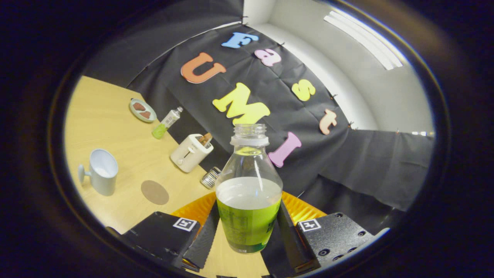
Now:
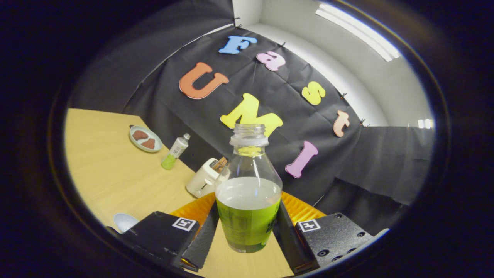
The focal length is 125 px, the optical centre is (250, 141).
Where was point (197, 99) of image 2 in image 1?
[195, 83]
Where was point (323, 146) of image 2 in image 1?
[307, 140]
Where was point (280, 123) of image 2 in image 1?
[267, 113]
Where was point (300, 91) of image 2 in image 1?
[290, 86]
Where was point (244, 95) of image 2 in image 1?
[238, 84]
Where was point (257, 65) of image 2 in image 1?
[254, 59]
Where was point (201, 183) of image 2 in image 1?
[184, 152]
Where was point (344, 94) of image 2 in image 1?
[334, 95]
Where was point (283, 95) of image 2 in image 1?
[274, 88]
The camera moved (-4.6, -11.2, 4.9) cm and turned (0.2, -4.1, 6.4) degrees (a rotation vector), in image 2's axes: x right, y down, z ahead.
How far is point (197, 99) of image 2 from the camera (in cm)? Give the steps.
Match in image 1: (195, 83)
Lens distortion: too large to triangulate
Depth by eye ≈ 71.1 cm
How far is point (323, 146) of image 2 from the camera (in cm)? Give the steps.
Match in image 1: (307, 140)
Lens distortion: too large to triangulate
Depth by eye ≈ 85.8 cm
